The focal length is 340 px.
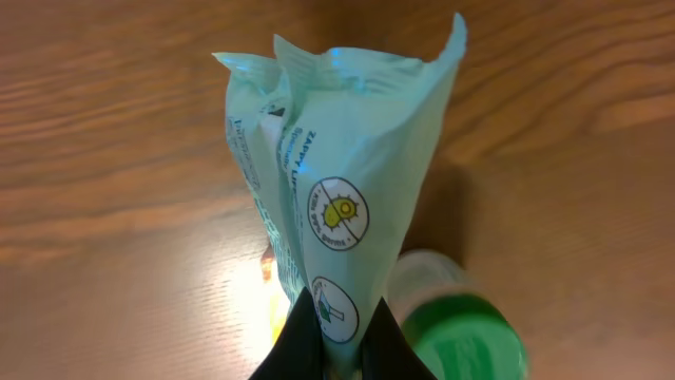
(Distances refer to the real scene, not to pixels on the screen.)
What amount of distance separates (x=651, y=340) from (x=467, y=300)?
0.732ft

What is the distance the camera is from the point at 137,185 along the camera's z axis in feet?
0.745

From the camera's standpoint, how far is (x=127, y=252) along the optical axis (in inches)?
9.35

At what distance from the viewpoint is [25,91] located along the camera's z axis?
21.0cm

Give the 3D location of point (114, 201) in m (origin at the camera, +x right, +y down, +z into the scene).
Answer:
(-0.148, 0.008, 0.229)

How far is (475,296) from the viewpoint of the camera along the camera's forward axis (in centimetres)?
19.0

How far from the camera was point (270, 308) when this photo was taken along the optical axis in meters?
0.248

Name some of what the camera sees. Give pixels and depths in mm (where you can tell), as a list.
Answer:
- blurred green-capped bottle [465,341]: 171 mm
- pale green packet [349,158]

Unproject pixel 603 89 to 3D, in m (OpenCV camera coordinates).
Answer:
(0.183, -0.067, 0.230)

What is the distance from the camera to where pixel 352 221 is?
0.248 feet

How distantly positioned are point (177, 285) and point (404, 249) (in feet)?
0.545

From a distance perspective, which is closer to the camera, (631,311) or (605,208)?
(605,208)

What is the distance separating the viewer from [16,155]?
218 millimetres

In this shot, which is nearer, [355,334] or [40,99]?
[355,334]

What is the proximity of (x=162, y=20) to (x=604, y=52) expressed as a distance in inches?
11.17

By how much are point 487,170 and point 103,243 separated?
0.892ft

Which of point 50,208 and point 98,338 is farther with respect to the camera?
point 98,338

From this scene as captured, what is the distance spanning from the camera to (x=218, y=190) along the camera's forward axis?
0.231 metres
